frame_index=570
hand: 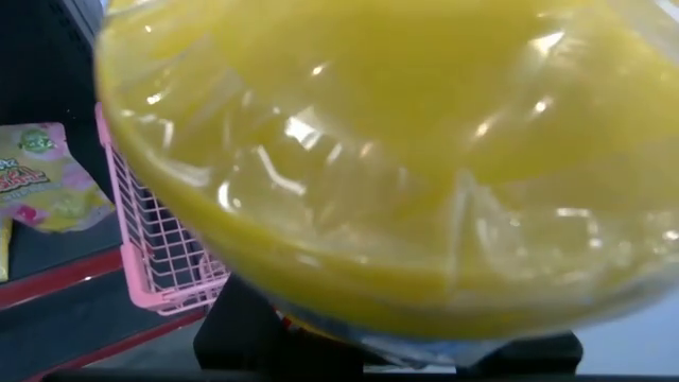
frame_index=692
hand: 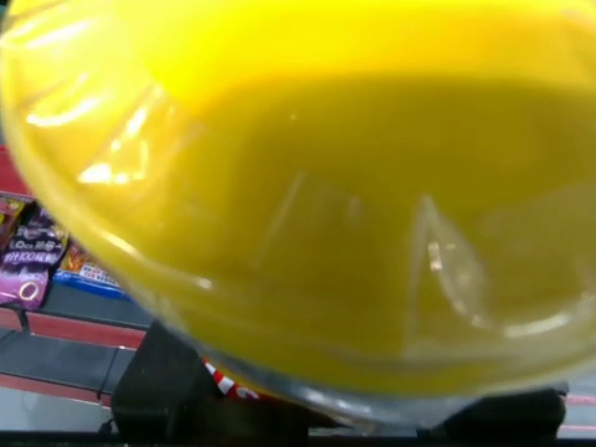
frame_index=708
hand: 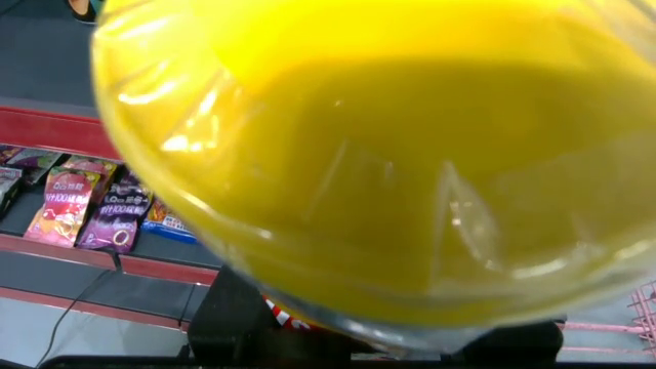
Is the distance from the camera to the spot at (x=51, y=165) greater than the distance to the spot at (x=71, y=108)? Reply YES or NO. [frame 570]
NO
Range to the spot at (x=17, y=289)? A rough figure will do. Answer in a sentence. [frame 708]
The spot at (x=17, y=289) lies at roughly 104 centimeters from the camera.
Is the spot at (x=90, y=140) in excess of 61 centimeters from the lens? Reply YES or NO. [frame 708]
NO
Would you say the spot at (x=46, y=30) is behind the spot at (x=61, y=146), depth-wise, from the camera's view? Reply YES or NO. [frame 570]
YES
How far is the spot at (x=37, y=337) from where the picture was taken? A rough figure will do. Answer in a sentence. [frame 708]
Judging by eye, the spot at (x=37, y=337) is 103 centimeters from the camera.
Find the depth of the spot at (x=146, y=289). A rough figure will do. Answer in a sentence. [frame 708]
Measured from the camera, the spot at (x=146, y=289) is 103 centimeters away.
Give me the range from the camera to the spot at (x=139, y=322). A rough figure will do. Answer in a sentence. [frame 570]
The z-distance from the camera to the spot at (x=139, y=322) is 91 centimeters.
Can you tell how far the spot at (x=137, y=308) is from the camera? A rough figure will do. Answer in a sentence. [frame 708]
From where the picture was taken, the spot at (x=137, y=308) is about 101 centimeters away.
